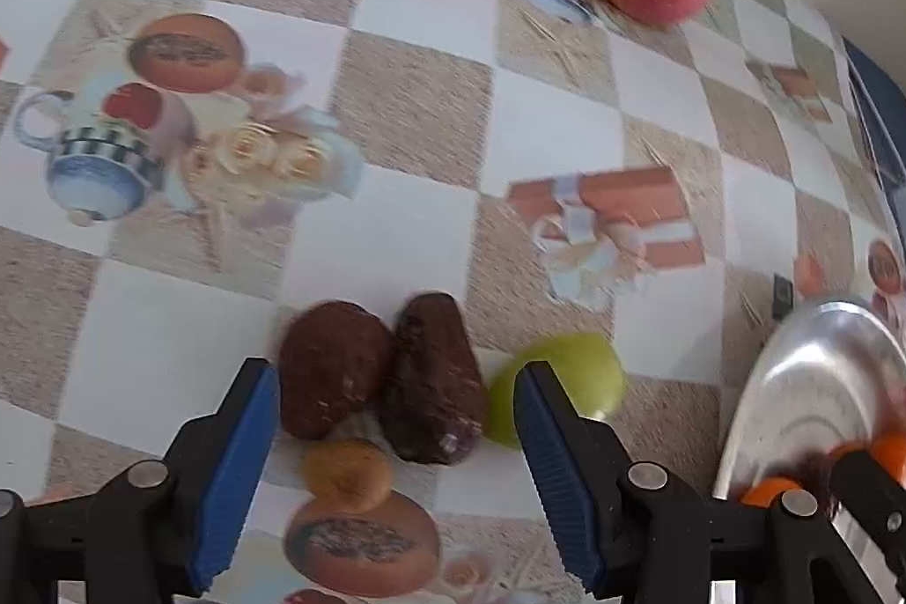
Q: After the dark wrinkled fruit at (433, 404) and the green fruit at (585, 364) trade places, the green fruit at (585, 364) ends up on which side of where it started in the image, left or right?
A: left
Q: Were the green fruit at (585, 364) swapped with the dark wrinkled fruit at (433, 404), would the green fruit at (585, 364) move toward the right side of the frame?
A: no
